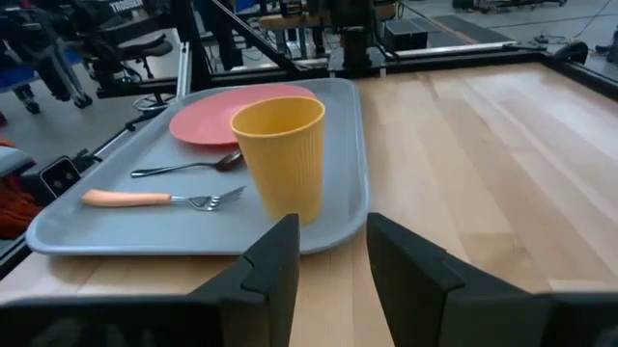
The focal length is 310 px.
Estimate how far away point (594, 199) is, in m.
0.281
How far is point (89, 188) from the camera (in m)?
0.377
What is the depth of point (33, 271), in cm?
28.9
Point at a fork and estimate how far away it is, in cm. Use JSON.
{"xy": [98, 198], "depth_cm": 35.6}
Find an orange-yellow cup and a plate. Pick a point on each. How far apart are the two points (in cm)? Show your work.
Orange-yellow cup: at (277, 117), depth: about 29.8 cm
Plate: at (200, 123), depth: about 51.4 cm
Difference in the image plane: about 15.1 cm
Depth difference = 51.4 - 29.8 = 21.6 cm
Straight-line distance = sqrt(difference in the image plane^2 + depth difference^2) = sqrt(15.1^2 + 21.6^2) = 26.4 cm
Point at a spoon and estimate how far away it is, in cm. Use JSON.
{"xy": [230, 160], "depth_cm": 39.6}
